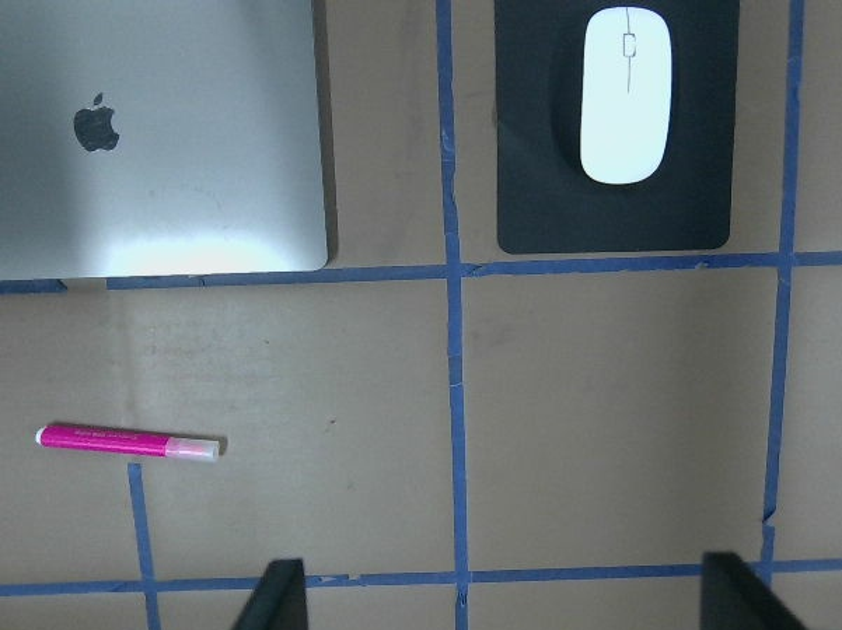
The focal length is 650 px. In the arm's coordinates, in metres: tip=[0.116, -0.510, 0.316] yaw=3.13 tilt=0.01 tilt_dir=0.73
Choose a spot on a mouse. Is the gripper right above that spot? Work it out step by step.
Mouse: pixel (626, 56)
Spot straight below the gripper: (470, 364)
Error right in the picture ≈ 0.104 m
Error up in the picture ≈ 0.205 m
Picture right, in the arm's axes = (cos(yaw), sin(yaw)) = (cos(3.13), sin(3.13)) = (-1.000, 0.012)
Picture up, in the arm's axes = (-sin(yaw), cos(yaw)) = (-0.012, -1.000)
Move = error right * picture right + error up * picture up = 0.104 * (-1.000, 0.012) + 0.205 * (-0.012, -1.000) = (-0.106, -0.204) m
Goal = tip + move = (0.116, -0.510) + (-0.106, -0.204) = (0.010, -0.714) m
Distance to move = sqrt((-0.106)^2 + (-0.204)^2) = 0.230 m
Lined up (within 0.02 m)? 0.230 >= 0.02, so no
